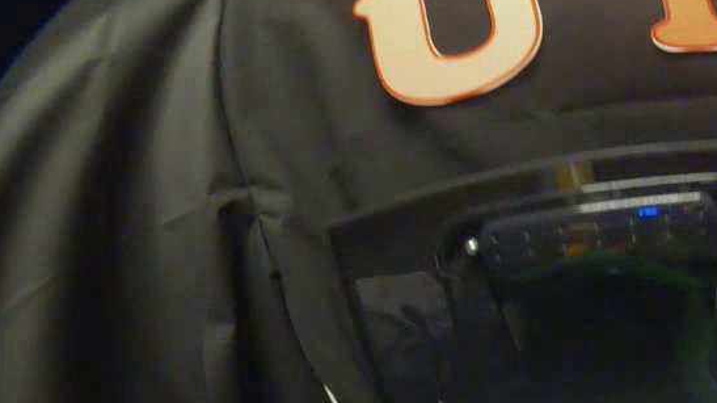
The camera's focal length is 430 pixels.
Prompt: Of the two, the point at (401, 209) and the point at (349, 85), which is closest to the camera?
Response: The point at (401, 209) is closest.

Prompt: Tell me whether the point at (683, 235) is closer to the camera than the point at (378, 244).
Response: Yes

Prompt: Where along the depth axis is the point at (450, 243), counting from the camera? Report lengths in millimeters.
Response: The camera is 278 mm from the point at (450, 243).

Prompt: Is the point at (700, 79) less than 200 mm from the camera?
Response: No

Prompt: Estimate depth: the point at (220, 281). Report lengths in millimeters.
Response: 779 mm or so.

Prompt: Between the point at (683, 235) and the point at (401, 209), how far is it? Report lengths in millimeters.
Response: Roughly 185 mm in a straight line.

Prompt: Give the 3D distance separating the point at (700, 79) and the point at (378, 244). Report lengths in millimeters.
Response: 484 mm or so.

